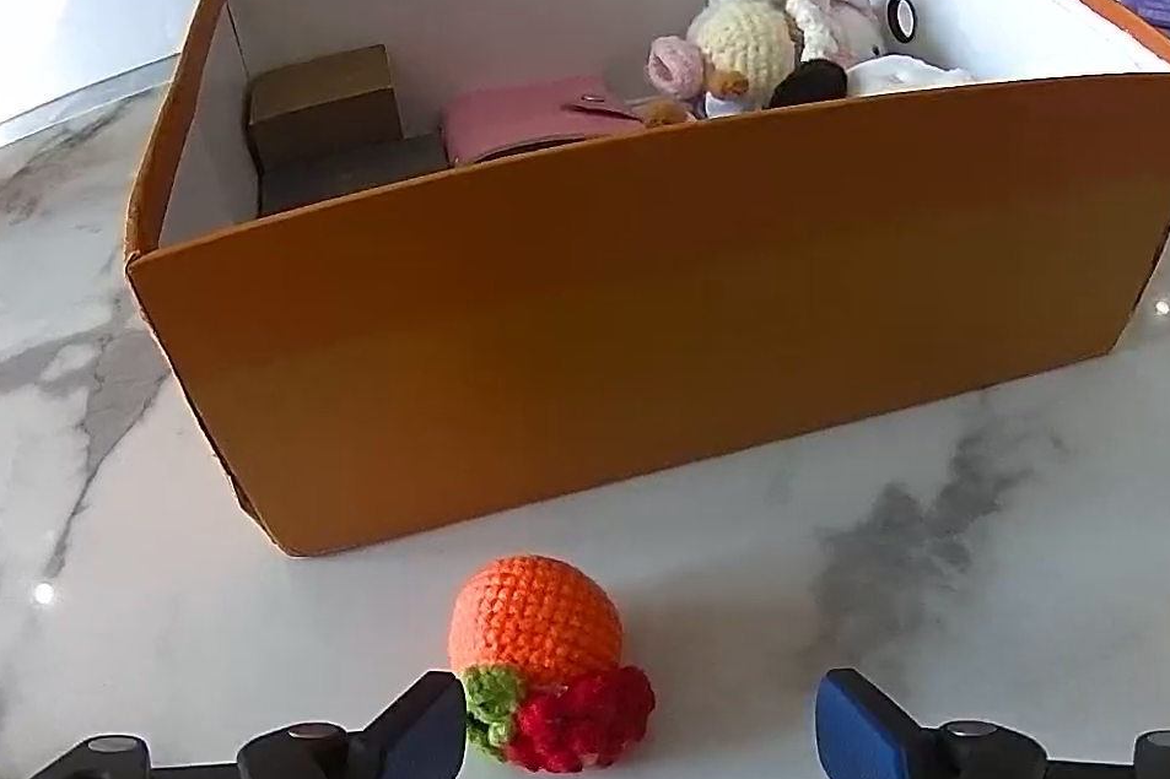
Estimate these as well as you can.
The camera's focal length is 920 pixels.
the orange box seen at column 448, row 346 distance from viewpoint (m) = 0.210
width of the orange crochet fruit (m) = 0.039
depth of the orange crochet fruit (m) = 0.202
